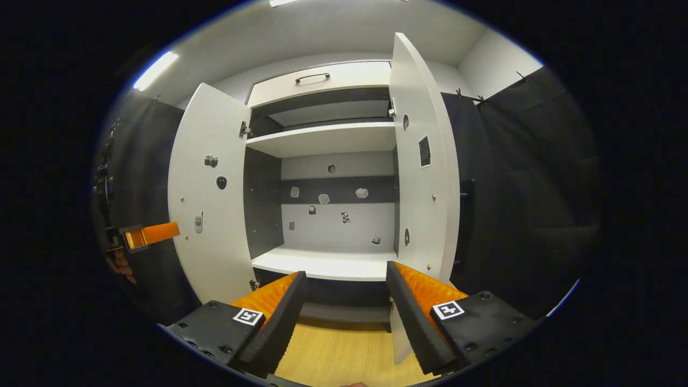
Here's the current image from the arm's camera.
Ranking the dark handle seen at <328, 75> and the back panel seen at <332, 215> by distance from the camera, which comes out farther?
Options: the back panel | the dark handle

the back panel

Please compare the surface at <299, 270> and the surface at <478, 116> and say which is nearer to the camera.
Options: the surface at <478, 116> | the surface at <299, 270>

the surface at <299, 270>

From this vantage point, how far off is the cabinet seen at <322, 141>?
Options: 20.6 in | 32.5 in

20.6 in

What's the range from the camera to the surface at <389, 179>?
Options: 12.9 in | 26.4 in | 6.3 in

26.4 in

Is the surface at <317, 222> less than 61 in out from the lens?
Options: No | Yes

Yes

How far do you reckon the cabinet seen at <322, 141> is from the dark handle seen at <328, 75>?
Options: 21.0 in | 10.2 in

10.2 in

